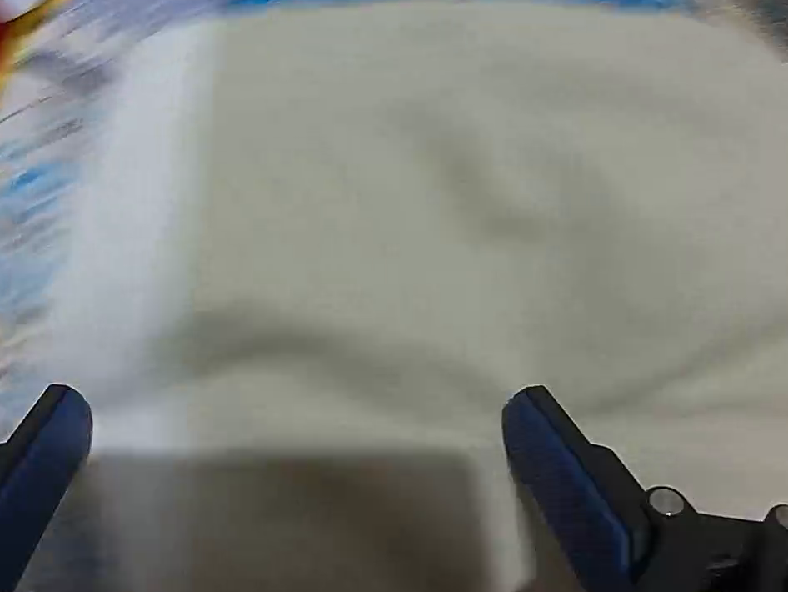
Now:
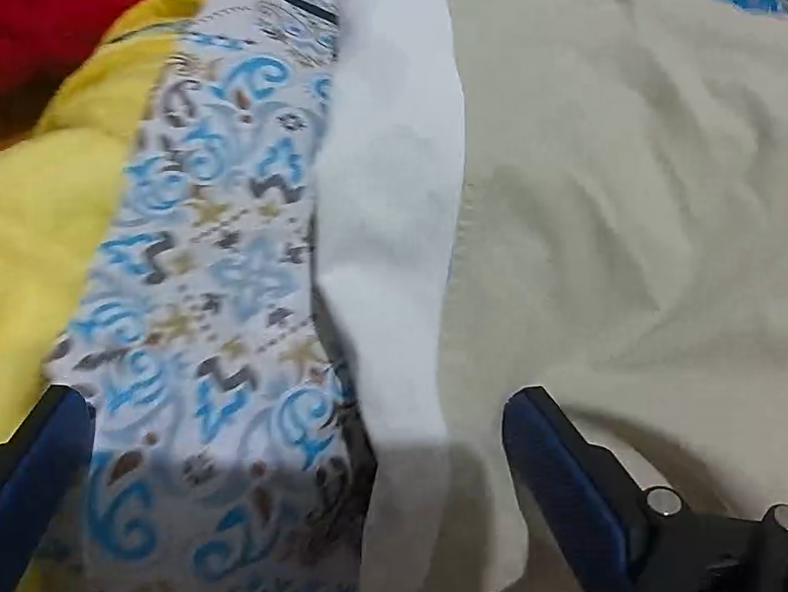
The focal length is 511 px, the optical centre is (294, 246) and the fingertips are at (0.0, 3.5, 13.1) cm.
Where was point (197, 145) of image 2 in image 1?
out of view
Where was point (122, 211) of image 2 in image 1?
out of view
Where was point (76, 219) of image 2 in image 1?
out of view
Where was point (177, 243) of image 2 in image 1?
out of view
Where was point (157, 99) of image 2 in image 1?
out of view
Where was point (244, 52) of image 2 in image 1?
[24, 161]
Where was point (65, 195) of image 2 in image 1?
out of view
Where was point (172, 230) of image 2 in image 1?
out of view
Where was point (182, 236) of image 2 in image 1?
out of view
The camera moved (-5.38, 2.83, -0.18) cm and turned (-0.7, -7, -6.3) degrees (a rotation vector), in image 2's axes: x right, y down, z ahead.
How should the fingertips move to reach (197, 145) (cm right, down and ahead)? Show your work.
In image 1: out of view, so can't triangulate
Depth by eye ≈ 14.9 cm
Right of the camera = (x − centre x) × depth / focal length = (197 − 294) × 14.9 / 511 = -2.8 cm
Down from the camera = (y − centre y) × depth / focal length = (145 − 246) × 14.9 / 511 = -2.9 cm
From the fingertips = (right, down, depth) − fingertips = (-2.8, -2.9, 14.9) − (0.0, 3.5, 13.1) = (-2.8, -6.4, 1.8) cm
If I closed now, would that point be between the fingertips? no
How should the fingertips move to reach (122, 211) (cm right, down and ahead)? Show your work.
In image 1: out of view, so can't triangulate
Depth by eye ≈ 14.3 cm
Right of the camera ≈ -5.0 cm
Down from the camera ≈ -1.0 cm
From the fingertips = (right, down, depth) − fingertips = (-5.0, -1.0, 14.3) − (0.0, 3.5, 13.1) = (-5.0, -4.5, 1.2) cm
If I closed now, would that point be between the fingertips? no
